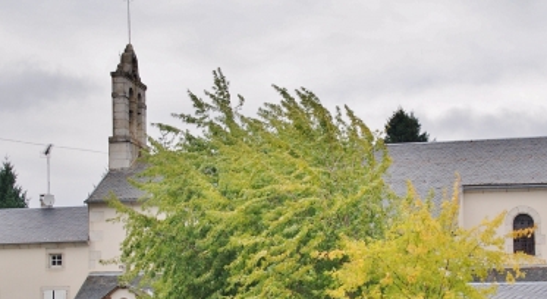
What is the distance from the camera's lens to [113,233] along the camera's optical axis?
1878 inches

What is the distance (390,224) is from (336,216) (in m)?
1.29

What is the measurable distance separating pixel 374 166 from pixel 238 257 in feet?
12.5

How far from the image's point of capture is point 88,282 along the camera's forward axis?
46.6 m

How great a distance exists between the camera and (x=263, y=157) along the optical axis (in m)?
26.9

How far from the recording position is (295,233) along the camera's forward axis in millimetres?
24974

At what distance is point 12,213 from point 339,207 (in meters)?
31.2

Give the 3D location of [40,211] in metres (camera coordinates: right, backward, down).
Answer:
(-10.78, -52.64, 2.89)

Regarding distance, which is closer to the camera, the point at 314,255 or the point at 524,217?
the point at 314,255

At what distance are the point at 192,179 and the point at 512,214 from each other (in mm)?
16836

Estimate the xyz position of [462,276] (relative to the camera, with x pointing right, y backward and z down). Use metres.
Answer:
(3.74, -22.17, 2.50)

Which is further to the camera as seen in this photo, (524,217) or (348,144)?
(524,217)

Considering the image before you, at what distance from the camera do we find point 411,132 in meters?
67.2

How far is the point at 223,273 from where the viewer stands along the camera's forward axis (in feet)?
91.3

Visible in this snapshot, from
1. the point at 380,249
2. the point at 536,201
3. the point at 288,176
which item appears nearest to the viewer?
the point at 380,249

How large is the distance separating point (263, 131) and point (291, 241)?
15.3 ft

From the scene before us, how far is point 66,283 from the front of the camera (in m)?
49.1

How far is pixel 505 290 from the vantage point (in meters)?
27.8

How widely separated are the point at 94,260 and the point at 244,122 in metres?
19.6

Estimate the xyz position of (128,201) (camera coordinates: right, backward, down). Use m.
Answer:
(-6.03, -47.17, 2.17)

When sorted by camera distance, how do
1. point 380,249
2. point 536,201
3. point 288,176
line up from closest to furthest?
point 380,249, point 288,176, point 536,201

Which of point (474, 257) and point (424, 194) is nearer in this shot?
point (474, 257)

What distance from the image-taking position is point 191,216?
2808 centimetres
